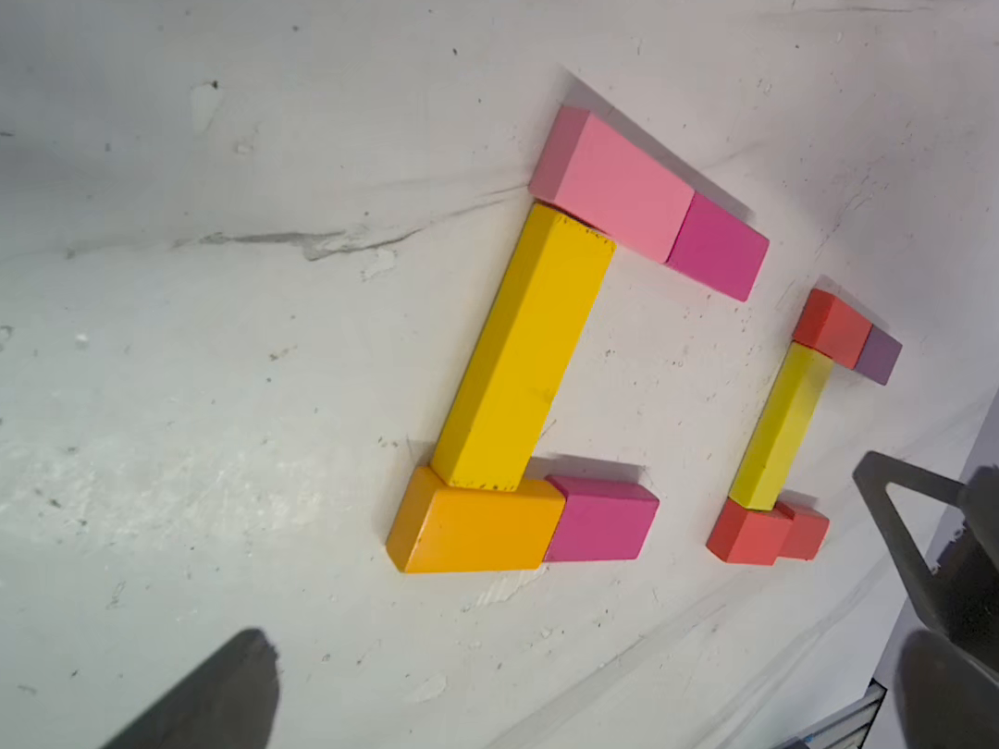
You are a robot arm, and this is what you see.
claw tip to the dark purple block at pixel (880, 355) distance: 35 cm
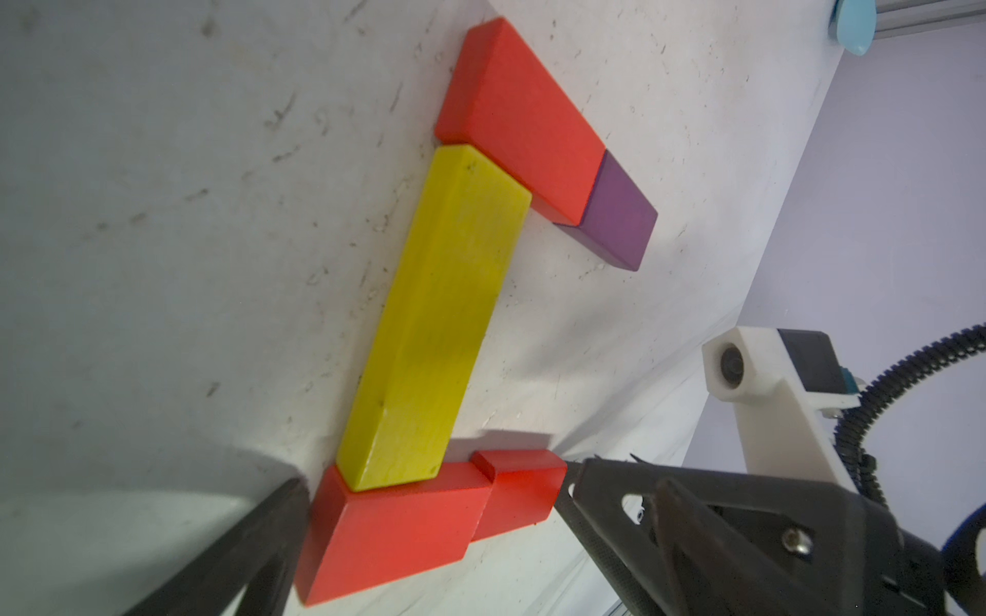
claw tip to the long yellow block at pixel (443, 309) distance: 5 cm
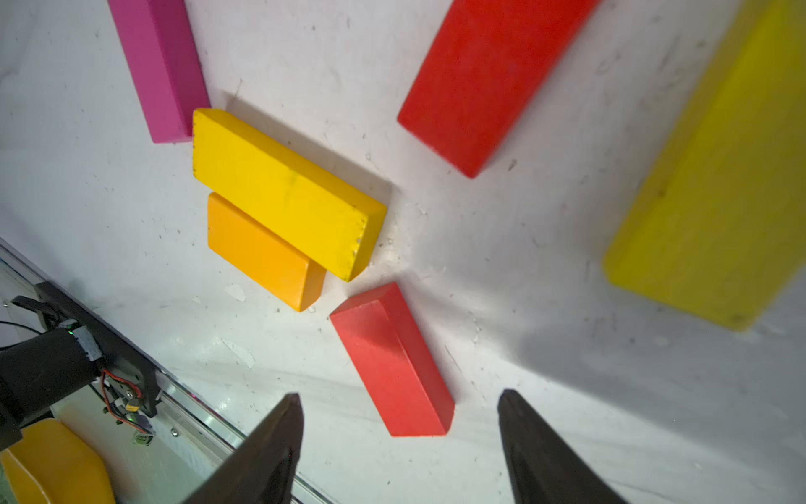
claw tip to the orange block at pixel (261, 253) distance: 8 cm
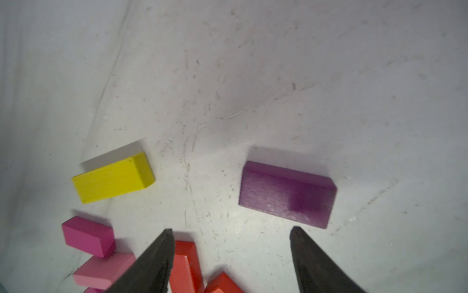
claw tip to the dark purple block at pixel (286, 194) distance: 4 cm
